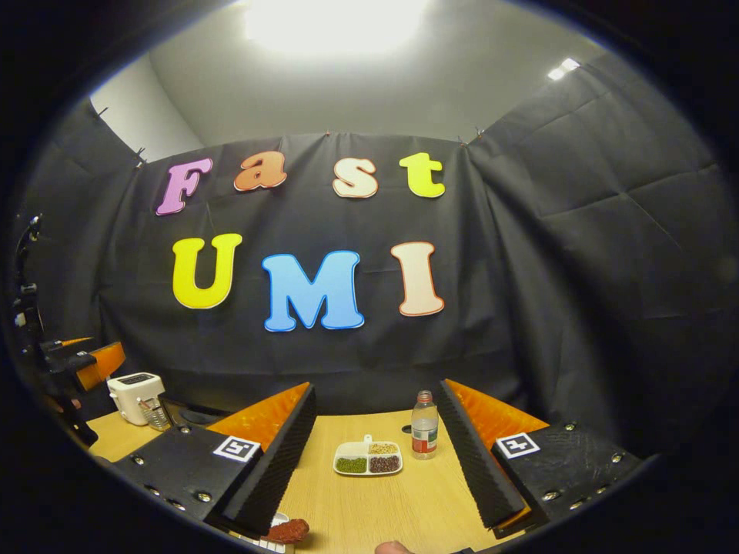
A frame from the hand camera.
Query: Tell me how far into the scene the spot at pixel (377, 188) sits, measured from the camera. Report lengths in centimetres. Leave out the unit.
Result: 93.0
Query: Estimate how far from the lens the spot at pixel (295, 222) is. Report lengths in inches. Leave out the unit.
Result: 33.8
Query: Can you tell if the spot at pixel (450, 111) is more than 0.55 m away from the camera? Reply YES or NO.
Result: YES
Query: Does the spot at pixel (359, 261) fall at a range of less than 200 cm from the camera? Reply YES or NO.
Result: YES
